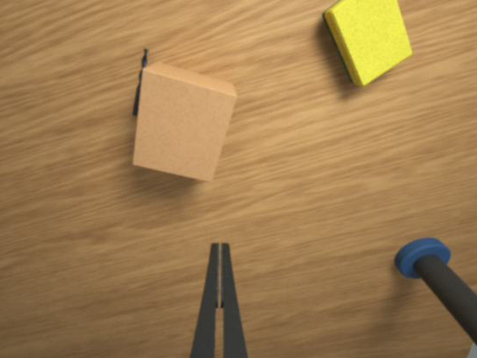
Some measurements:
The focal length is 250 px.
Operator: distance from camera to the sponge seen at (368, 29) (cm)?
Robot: I'd estimate 27.1 centimetres.
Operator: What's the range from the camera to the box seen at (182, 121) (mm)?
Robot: I'd say 252 millimetres.
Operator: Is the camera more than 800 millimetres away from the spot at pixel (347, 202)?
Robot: No.
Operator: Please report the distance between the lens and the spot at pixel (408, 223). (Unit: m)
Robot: That's 0.449 metres.
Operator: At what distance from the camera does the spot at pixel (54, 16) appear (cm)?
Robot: Its depth is about 26.1 centimetres.
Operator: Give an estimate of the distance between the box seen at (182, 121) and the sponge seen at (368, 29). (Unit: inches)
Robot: I get 8.6 inches.
